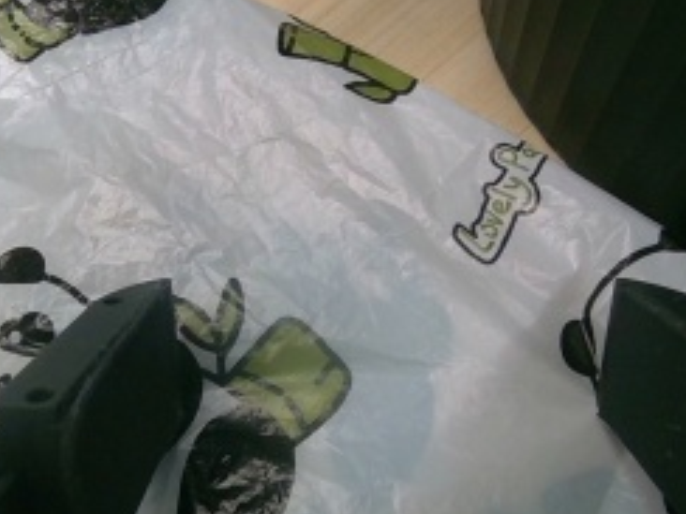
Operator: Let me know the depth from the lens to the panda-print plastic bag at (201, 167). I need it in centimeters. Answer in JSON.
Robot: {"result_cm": 12.4}
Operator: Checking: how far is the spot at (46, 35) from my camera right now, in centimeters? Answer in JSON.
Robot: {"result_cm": 13.4}
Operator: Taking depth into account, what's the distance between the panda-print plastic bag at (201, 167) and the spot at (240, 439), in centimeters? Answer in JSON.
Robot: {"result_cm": 5.6}
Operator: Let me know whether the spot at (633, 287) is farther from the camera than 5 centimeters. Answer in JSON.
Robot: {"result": true}
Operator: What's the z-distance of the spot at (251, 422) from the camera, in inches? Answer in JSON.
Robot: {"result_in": 4.0}
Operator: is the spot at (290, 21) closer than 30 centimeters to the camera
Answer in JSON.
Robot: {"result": true}
